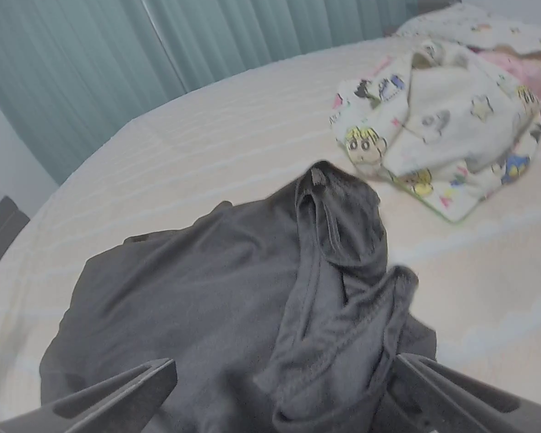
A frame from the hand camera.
Looking through the camera, the spot at pixel x=63, y=249 is about 352 millimeters away.
The camera sees the spot at pixel x=207, y=50 at a depth of 1330 millimeters.
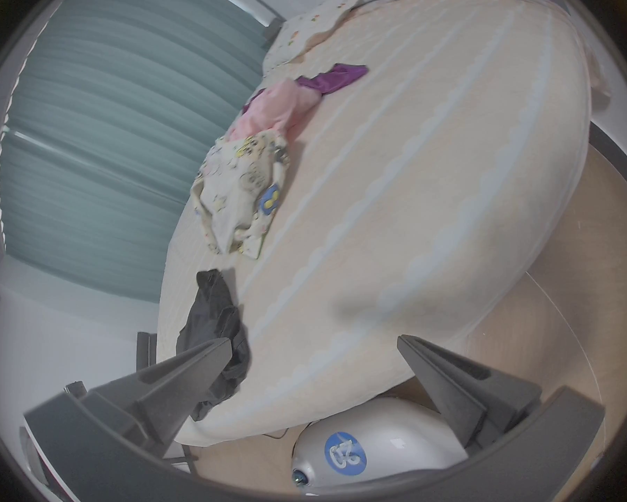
Looking through the camera, the spot at pixel x=415, y=153 is about 137 millimeters away.
The camera sees the spot at pixel x=181, y=177 at a depth of 1314 millimeters.
